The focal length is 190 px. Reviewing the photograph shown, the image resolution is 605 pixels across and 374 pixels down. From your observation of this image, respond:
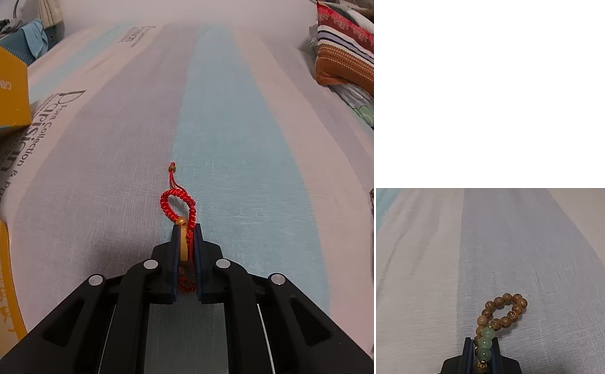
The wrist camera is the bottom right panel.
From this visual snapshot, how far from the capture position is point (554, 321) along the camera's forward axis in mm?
137

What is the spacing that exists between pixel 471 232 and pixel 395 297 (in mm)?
115

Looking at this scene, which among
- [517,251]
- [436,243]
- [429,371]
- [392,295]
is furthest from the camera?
[436,243]

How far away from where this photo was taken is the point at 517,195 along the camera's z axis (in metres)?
0.279

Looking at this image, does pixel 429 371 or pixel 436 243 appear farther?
pixel 436 243

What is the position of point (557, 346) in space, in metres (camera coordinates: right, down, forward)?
(0.049, 0.047, 0.124)

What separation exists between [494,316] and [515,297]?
2.3cm

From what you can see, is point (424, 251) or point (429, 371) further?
point (424, 251)

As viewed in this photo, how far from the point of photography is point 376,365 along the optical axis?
0.397 feet

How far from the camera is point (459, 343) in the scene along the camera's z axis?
13.1cm

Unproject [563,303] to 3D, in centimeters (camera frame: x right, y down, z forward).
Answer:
(6.1, 1.7, 14.7)

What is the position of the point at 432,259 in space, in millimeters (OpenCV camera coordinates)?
(-62, -23, 194)

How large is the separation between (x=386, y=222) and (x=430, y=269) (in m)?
0.160

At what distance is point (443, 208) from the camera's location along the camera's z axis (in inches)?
10.51

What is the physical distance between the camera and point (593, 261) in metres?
0.176

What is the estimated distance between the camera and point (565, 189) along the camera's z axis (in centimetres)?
29.5

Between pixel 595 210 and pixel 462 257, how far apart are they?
0.731 ft

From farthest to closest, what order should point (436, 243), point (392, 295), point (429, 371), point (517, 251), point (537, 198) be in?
point (537, 198) > point (436, 243) > point (517, 251) > point (392, 295) > point (429, 371)

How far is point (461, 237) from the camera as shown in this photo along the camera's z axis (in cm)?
21.5

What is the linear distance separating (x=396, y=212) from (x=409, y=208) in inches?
1.00

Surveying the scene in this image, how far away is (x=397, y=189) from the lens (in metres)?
0.354

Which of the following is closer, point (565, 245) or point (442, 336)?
point (442, 336)

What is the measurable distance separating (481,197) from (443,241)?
0.118 meters
